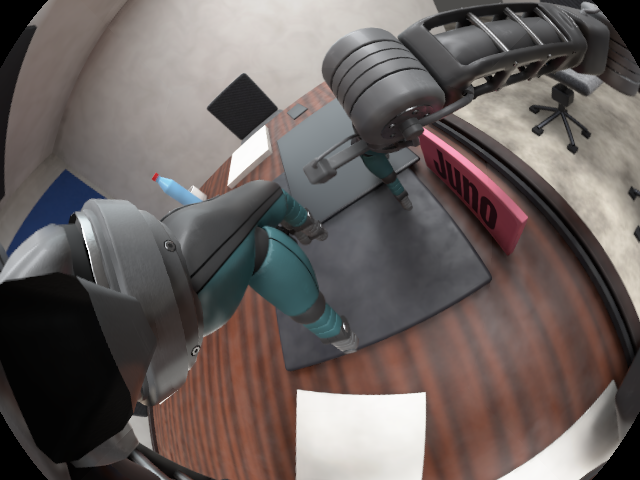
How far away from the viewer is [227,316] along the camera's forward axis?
68 millimetres

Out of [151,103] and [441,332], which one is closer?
[441,332]

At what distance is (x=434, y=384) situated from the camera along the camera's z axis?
0.670 feet

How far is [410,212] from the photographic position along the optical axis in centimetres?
32.1

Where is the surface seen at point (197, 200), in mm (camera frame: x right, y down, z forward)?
(-531, -171, 836)

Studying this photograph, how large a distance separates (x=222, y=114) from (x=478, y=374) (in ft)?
7.232

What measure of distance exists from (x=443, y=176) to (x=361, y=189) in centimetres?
14.9

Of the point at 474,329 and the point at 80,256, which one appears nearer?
the point at 80,256

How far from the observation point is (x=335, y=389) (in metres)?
0.269

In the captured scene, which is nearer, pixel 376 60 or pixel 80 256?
pixel 80 256

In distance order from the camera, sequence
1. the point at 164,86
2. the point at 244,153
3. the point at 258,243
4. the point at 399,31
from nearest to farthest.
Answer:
the point at 258,243, the point at 244,153, the point at 164,86, the point at 399,31

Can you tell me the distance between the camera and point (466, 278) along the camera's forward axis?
0.231 meters

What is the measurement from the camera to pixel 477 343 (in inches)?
7.81

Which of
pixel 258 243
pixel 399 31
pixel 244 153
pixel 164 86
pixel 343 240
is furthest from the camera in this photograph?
pixel 399 31

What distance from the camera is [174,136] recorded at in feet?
8.129

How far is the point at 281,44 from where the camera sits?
78.42 inches

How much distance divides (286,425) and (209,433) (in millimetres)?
271

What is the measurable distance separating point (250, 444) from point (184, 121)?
11.359 ft

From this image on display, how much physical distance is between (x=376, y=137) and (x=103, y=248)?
15.6 cm

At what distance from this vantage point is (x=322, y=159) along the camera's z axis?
0.172 m

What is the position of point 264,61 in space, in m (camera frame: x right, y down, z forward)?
(-0.723, -2.327, 2.122)

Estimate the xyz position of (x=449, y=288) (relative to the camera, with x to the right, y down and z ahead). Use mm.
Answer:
(164, 61, 239)

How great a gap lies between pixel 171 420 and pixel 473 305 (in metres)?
0.874
